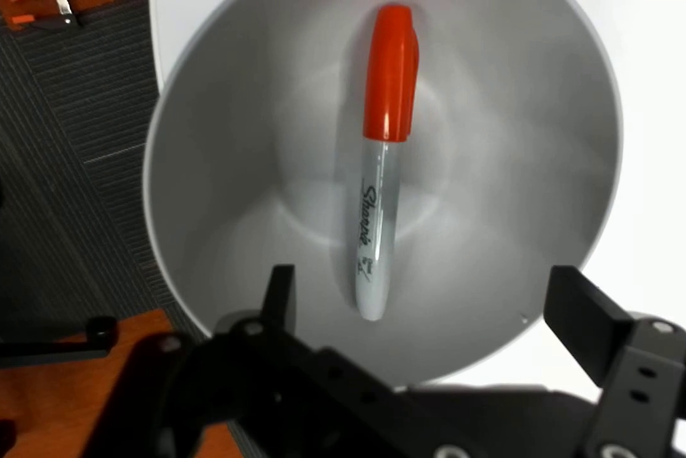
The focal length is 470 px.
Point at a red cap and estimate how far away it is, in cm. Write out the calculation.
Location: (394, 43)
Opposite edges: (368, 70), (416, 75)
Size in the image = sqrt((416 - 368)^2 + (75 - 70)^2) = 48 px
Real size: about 2.0 cm
Depth = focal length * real size / size in the image = 470 * 2.0 / 48 = 19.6 cm
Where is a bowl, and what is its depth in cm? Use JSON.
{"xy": [510, 158], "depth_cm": 21.2}
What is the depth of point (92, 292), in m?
1.064
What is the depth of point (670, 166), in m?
0.254
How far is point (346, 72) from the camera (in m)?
0.205
